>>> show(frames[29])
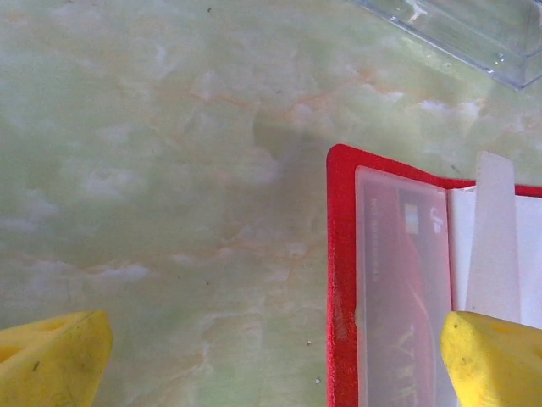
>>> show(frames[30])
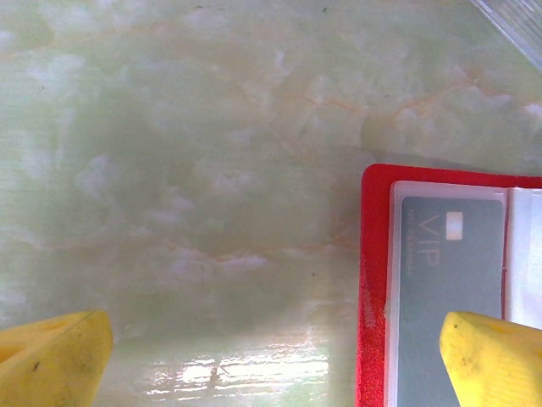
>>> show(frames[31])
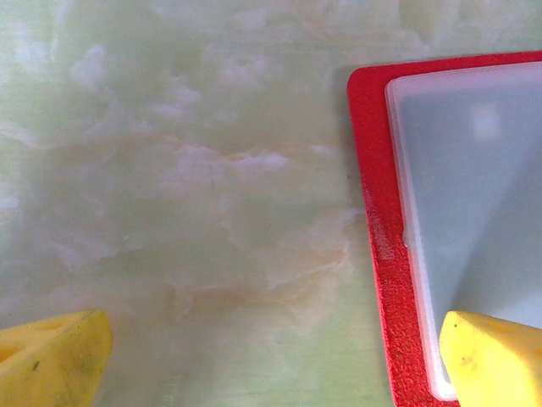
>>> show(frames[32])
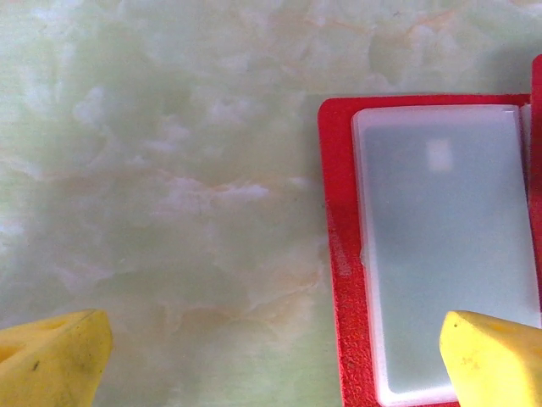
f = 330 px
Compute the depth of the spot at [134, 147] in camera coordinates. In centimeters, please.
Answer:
11.9 cm.
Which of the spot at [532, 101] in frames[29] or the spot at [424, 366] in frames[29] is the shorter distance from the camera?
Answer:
The spot at [424, 366] in frames[29].
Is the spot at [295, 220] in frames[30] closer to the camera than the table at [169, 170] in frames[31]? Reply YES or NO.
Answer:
NO.
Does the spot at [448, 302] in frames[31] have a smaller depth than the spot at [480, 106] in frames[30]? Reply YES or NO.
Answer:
YES.
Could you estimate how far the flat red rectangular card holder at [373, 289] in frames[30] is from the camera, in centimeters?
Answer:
12.9 cm.
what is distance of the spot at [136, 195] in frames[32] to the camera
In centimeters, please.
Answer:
11.7 cm.
